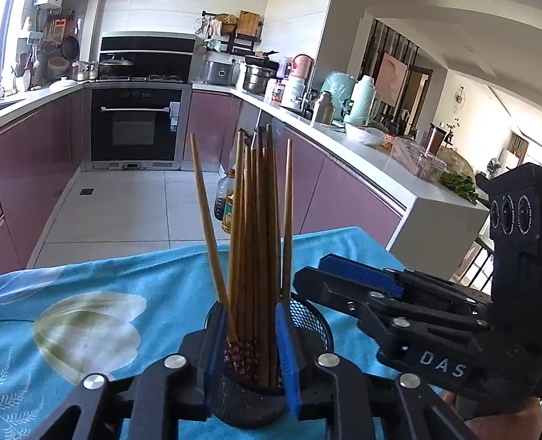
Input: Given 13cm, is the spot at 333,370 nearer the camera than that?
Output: Yes.
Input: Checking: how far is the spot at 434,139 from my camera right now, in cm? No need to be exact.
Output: It's about 102cm away.
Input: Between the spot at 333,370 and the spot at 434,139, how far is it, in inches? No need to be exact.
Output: Straight line: 50in.
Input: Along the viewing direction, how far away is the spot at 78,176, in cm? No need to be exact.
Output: It's 184cm away.
